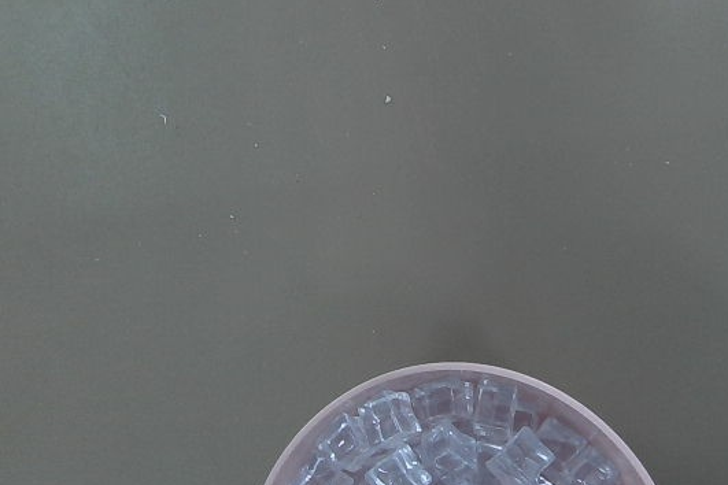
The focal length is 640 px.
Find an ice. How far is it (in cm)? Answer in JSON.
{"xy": [525, 456], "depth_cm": 31.8}
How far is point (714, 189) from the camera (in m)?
0.37
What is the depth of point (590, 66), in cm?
39.1
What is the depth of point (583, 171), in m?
0.39
